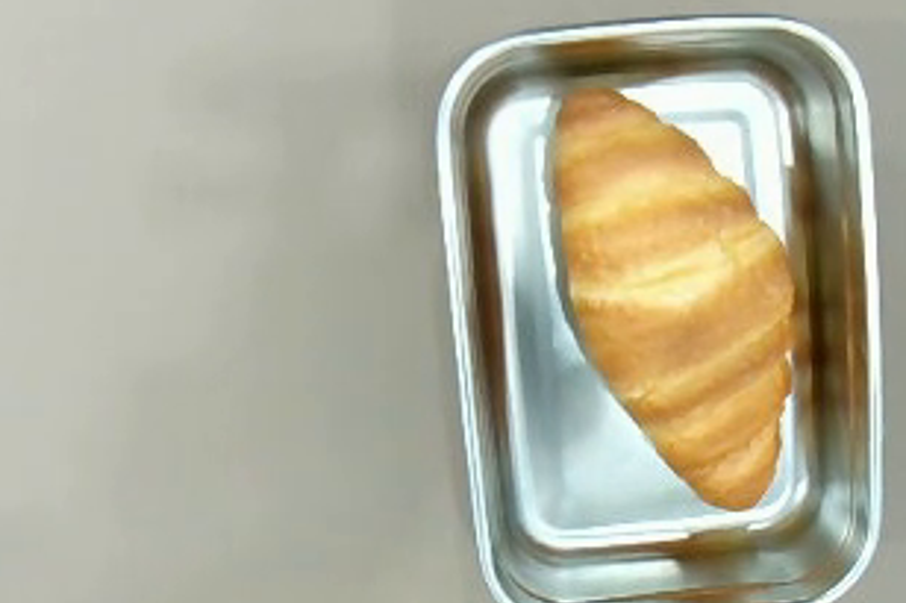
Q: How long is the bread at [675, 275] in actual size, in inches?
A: 5 in
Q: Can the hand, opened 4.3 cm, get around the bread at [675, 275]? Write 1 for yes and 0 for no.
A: 0
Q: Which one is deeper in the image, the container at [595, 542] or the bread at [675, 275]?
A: The container
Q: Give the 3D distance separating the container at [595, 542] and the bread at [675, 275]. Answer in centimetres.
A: 11 cm
